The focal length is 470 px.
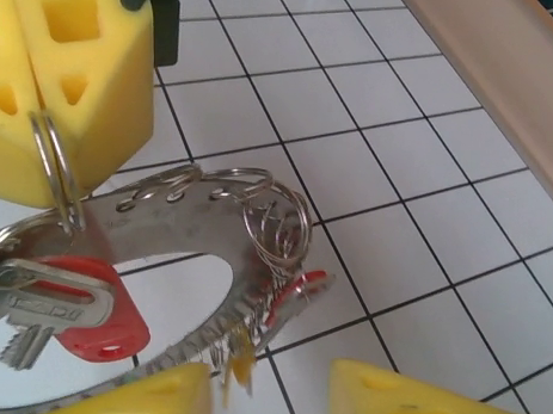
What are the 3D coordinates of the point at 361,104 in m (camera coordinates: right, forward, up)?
(0.101, 0.566, 0.122)

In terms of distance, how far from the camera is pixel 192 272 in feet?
1.304

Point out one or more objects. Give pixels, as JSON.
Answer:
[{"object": "yellow tag", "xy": [237, 364]}, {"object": "red tag", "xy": [117, 331]}, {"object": "keyring", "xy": [191, 207]}]

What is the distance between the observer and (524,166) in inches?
23.05

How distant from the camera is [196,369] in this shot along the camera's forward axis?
0.084m

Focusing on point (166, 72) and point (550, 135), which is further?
point (550, 135)

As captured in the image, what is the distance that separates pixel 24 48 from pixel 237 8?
565 mm

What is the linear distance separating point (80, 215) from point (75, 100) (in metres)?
0.021

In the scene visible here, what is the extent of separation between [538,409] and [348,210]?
0.242m

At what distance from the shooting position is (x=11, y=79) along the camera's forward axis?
80 mm

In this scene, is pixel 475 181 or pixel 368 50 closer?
pixel 475 181

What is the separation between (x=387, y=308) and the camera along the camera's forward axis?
430mm

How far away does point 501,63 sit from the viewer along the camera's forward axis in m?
0.640

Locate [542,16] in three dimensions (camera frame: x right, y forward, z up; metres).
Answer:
(0.322, 0.579, 0.231)

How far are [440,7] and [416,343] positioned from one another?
0.524m

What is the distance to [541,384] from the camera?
43.0 centimetres

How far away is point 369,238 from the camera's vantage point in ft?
1.529

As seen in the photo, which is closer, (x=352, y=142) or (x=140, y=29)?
(x=140, y=29)
